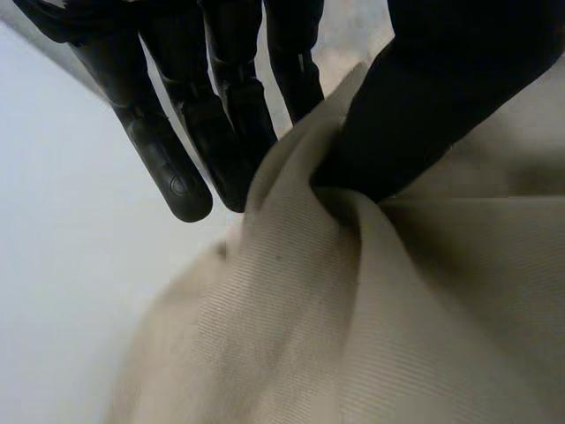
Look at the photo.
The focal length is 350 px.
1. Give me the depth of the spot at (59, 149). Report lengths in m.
0.436 meters
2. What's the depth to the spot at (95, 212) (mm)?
426 millimeters
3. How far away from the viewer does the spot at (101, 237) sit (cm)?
42.4 centimeters
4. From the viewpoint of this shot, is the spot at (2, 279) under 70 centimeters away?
yes
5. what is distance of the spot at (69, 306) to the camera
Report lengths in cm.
40.7 centimeters
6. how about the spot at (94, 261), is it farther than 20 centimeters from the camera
yes
